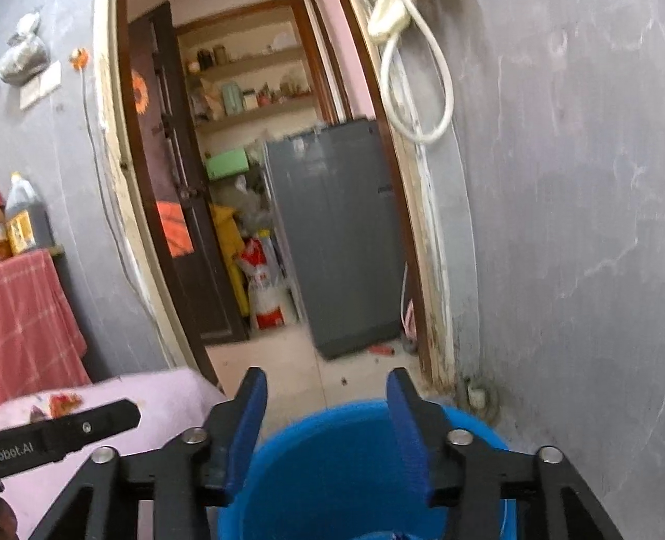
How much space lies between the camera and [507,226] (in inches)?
24.10

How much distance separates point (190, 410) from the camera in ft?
0.94

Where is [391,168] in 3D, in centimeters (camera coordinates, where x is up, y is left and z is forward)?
(28.1, -16.3, 84.5)

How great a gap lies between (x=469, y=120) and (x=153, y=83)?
4.975 feet

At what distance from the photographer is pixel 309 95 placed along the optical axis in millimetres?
1819

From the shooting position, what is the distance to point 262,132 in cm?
186.4

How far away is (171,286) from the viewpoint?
0.79 m

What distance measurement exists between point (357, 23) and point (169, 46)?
1229 millimetres

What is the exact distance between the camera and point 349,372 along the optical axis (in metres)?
1.12

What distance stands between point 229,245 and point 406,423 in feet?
5.33

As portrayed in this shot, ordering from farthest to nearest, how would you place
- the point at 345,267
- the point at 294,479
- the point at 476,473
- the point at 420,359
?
the point at 345,267 → the point at 420,359 → the point at 294,479 → the point at 476,473

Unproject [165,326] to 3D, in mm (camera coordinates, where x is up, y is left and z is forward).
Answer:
(-141, 430, 735)

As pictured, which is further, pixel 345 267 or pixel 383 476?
pixel 345 267

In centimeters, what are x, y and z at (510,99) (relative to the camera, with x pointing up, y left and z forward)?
(32.5, -33.3, 46.9)

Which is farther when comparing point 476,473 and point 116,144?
point 116,144

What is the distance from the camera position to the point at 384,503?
1.167 ft

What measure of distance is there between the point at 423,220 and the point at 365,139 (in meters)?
0.47

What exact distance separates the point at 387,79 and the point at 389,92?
3.0cm

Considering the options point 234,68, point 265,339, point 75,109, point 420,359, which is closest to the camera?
point 75,109

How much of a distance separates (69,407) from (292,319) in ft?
4.72

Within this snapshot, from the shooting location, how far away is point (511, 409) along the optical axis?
70.3 cm

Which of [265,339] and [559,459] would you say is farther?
[265,339]

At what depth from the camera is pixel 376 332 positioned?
4.042 feet
